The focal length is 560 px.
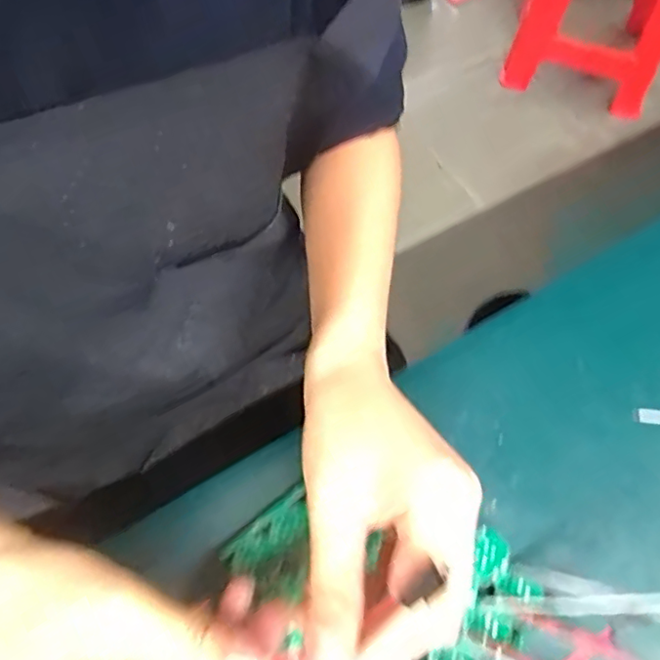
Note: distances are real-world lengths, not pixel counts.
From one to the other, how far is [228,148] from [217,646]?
0.19 metres

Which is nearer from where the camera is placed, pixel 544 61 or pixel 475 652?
pixel 475 652

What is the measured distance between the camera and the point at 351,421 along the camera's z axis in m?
0.23

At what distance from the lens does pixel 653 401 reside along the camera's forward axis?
31.9 cm

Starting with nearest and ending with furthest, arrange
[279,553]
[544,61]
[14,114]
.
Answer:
[14,114] → [279,553] → [544,61]

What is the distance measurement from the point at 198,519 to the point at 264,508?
0.109ft

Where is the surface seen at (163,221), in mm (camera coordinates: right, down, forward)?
(-74, -49, 250)

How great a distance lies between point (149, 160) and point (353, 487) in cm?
15.0

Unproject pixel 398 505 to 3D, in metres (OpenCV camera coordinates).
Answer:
(0.025, 0.062, 0.203)

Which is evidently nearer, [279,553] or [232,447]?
[279,553]

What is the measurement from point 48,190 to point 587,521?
0.978 ft

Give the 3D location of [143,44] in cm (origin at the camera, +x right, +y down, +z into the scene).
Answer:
(-6.7, -10.3, 19.7)

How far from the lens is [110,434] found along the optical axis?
1.155 ft

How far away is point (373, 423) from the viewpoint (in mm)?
229

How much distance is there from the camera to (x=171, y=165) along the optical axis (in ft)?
0.76

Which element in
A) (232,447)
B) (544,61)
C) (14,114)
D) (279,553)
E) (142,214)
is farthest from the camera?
(544,61)

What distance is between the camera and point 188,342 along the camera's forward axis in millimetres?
341

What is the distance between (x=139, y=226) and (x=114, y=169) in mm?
33

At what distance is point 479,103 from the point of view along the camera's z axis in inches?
63.39

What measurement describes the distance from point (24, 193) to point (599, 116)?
148.8 cm

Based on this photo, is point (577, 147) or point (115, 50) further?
point (577, 147)

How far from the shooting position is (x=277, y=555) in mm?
280

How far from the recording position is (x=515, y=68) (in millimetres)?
1380
